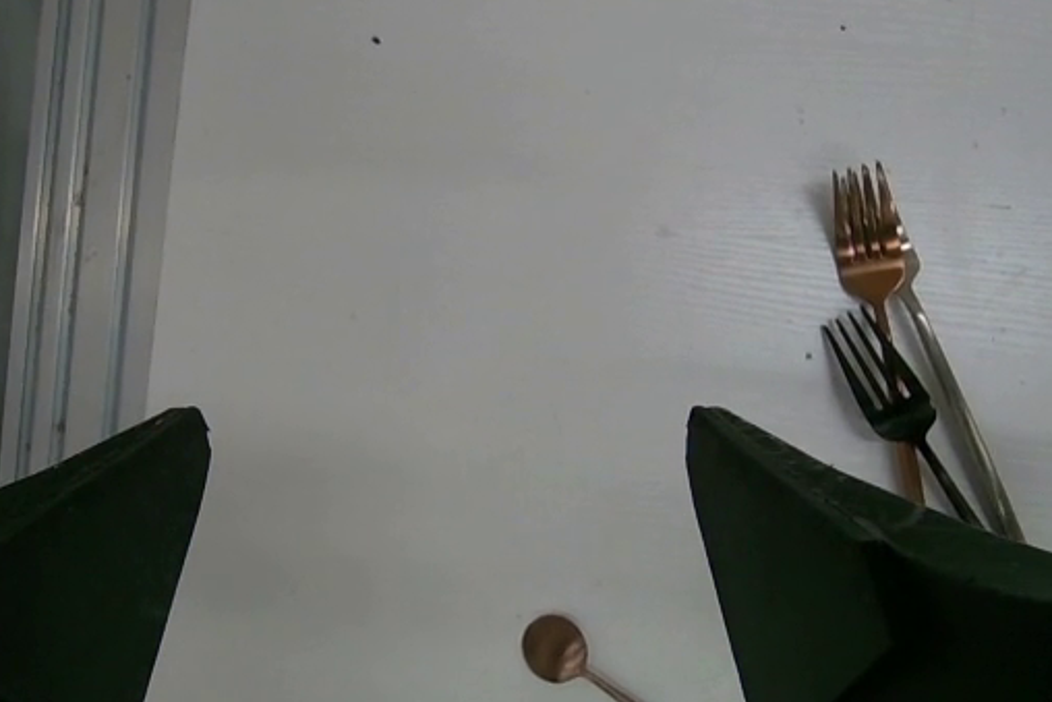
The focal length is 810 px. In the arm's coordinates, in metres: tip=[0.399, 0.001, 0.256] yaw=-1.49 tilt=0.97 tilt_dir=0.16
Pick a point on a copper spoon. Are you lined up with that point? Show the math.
Copper spoon: at (556, 651)
Going straight down, the gripper lands at: (516, 408)
Error right in the picture ~ 0.018 m
Error up in the picture ~ -0.115 m
Picture right, in the arm's axes = (cos(yaw), sin(yaw)) = (cos(-1.49), sin(-1.49)) = (0.081, -0.997)
Picture up, in the arm's axes = (-sin(yaw), cos(yaw)) = (0.997, 0.081)
Move = error right * picture right + error up * picture up = 0.018 * (0.081, -0.997) + (-0.115) * (0.997, 0.081) = (-0.113, -0.027) m
Goal = tip + move = (0.399, 0.001) + (-0.113, -0.027) = (0.286, -0.026) m
Distance to move = sqrt((-0.113)**2 + (-0.027)**2) = 0.116 m
Lined up (within 0.02 m)? 0.116 >= 0.02, so no
